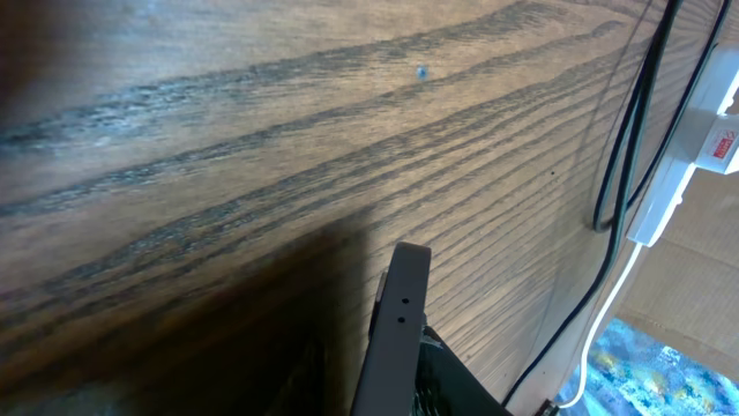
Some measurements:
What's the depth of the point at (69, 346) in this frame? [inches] 2.2 in
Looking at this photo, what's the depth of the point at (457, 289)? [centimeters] 15.1 cm
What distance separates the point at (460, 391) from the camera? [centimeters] 6.1 cm
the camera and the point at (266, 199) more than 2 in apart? yes
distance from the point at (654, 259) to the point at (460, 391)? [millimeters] 912 mm
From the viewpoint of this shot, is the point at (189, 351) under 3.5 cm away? no
